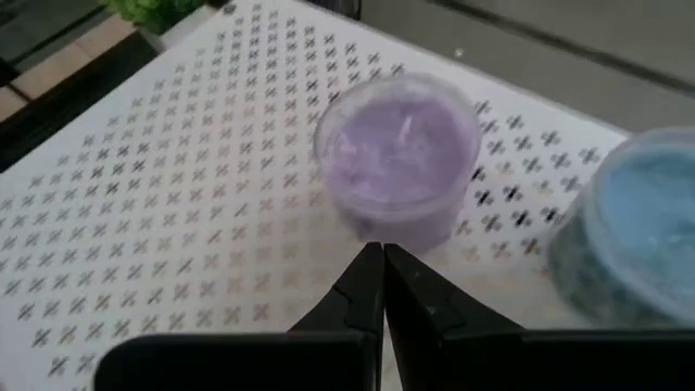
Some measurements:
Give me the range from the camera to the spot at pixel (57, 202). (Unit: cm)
17.2 centimetres
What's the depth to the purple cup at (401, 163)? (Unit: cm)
11.3 centimetres
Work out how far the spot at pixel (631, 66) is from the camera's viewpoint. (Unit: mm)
1187 millimetres
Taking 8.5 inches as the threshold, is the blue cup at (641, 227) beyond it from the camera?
No
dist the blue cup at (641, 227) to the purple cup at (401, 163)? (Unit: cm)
6.7 centimetres
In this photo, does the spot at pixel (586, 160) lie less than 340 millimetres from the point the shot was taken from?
Yes
